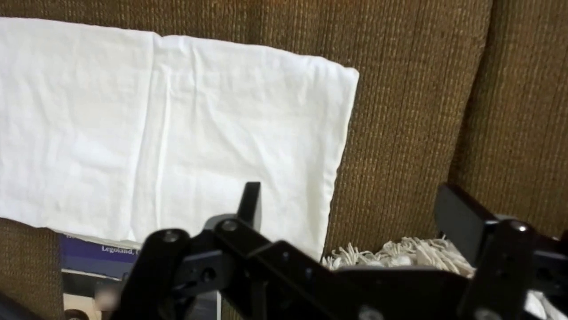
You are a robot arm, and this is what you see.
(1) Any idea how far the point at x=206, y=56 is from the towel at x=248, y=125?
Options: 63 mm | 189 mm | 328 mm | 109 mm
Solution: 63 mm
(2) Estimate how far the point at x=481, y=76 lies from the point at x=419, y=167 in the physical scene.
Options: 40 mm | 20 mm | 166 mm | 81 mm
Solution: 81 mm
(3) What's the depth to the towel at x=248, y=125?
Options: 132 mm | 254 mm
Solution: 254 mm
